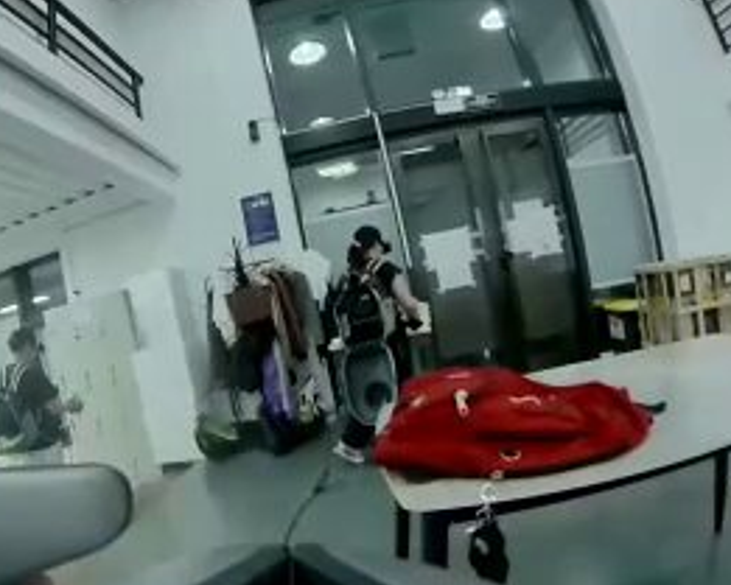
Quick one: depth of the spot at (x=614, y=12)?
It's roughly 368.6 centimetres from the lens.
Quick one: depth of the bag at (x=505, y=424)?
It's roughly 67.6 centimetres from the lens.
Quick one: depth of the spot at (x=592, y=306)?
It's roughly 393.4 centimetres from the lens.
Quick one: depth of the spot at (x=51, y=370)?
It's roughly 310.8 centimetres from the lens.
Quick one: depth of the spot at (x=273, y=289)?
It's roughly 315.9 centimetres from the lens.
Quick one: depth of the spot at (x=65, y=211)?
It's roughly 349.3 centimetres from the lens.
